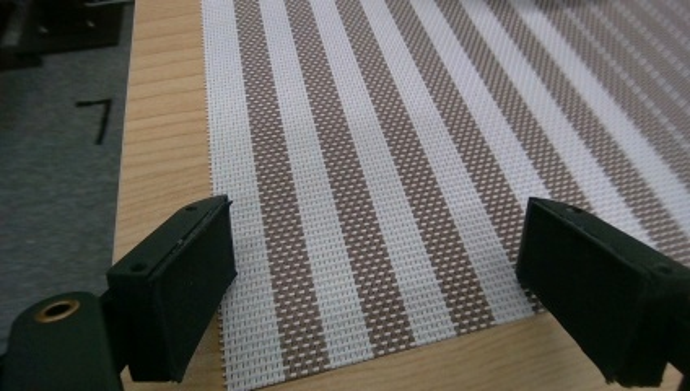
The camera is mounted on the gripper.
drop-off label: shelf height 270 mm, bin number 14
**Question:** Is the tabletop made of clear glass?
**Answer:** No, it looks like light wood.

**Question:** What distance separates the striped woven placemat at pixel column 423, row 153 from the camera, in millimeters?
**Answer:** 120 mm

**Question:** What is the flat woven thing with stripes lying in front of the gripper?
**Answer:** It is a placemat.

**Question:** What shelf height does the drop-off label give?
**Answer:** 270 mm.

**Question:** Figure out whether point column 96, row 251 or point column 280, row 263 is nearer the camera.
**Answer:** Point column 280, row 263

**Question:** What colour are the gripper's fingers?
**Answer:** Black.

